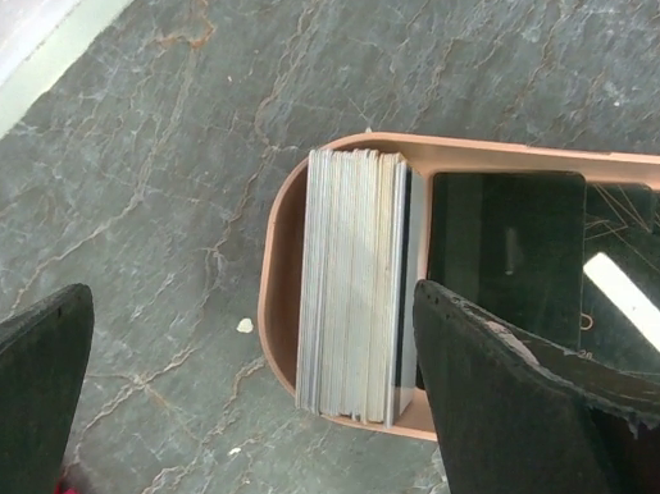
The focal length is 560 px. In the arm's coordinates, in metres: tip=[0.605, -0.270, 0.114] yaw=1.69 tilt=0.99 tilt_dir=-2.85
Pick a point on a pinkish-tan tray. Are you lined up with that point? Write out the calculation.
Pinkish-tan tray: at (283, 252)
Going straight down, the gripper lands at: (291, 289)
Gap right in the picture ≈ -0.002 m
Gap up in the picture ≈ 0.013 m
Picture right, in the arm's axes = (cos(yaw), sin(yaw)) = (cos(1.69), sin(1.69)) = (-0.119, 0.993)
Picture up, in the arm's axes = (-sin(yaw), cos(yaw)) = (-0.993, -0.119)
Move = gap right * picture right + gap up * picture up = -0.002 * (-0.119, 0.993) + 0.013 * (-0.993, -0.119) = (-0.013, -0.004) m
Target = tip + move = (0.605, -0.270) + (-0.013, -0.004) = (0.592, -0.274) m
Length of the move = sqrt((-0.013)^2 + (-0.004)^2) = 0.014 m
Lined up (within 0.02 m)? 0.014 < 0.02, so yes
